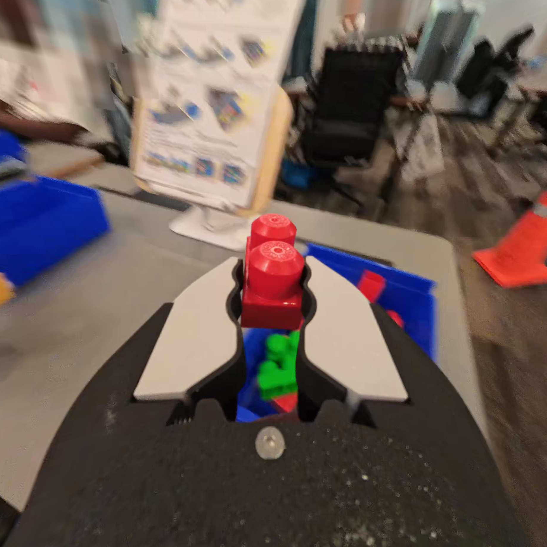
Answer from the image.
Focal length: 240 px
Can you tell how far the red two-stud block seen at (271, 288) is from the camera?
roughly 4.4 in
Measure the point at (265, 77) to the red two-stud block seen at (271, 288), straight line.
roughly 18.3 in
What depth does the camera see the point at (512, 317) at?
roughly 51.8 in
Check whether the point at (449, 147) lies at a greater depth than the point at (342, 262). Write 1 for yes and 0 for no.
1
How much distance lies between the point at (342, 262) and the point at (212, 325), point to point?
roughly 14.7 in
How far away from the viewer does the point at (265, 77) sit?
roughly 16.6 in
